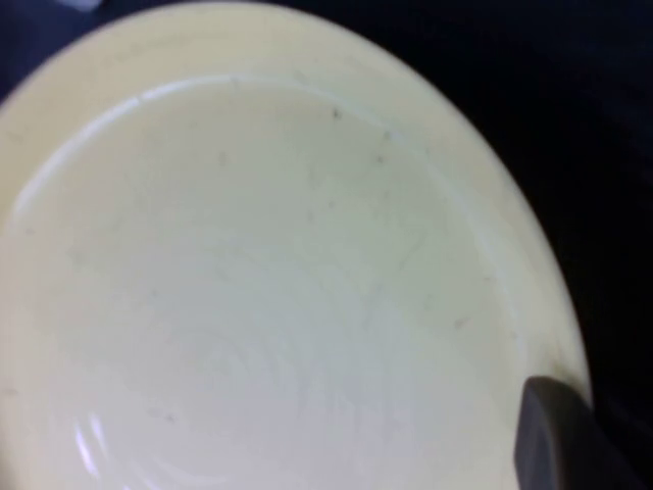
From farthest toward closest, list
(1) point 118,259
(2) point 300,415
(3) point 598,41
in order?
(1) point 118,259 > (2) point 300,415 > (3) point 598,41

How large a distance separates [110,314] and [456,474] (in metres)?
0.108

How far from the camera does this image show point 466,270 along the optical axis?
140 millimetres

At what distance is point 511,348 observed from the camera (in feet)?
0.447

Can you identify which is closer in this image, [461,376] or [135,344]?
[461,376]

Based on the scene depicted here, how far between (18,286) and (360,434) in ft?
0.393

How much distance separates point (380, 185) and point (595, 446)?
0.253 ft

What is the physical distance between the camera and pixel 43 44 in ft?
0.761

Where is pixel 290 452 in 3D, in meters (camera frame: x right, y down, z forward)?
(-0.009, 0.051, 0.162)

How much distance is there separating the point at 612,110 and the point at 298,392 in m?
0.098

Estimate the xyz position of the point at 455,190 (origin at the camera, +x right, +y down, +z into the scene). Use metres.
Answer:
(0.030, -0.015, 0.140)

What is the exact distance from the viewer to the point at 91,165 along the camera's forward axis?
0.188m

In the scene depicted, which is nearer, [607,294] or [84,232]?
[607,294]

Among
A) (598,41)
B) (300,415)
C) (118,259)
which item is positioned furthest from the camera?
(118,259)

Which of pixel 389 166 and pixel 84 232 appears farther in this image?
pixel 84 232

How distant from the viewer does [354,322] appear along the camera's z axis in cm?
15.2

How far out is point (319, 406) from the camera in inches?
6.20

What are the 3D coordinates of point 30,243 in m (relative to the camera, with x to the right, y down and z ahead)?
(-0.093, -0.005, 0.197)

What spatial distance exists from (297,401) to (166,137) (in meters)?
0.082

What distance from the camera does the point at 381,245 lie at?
0.488 ft

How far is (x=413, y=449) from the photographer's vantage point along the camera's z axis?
14.7cm

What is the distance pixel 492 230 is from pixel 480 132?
0.025 meters

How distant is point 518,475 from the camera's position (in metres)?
0.117
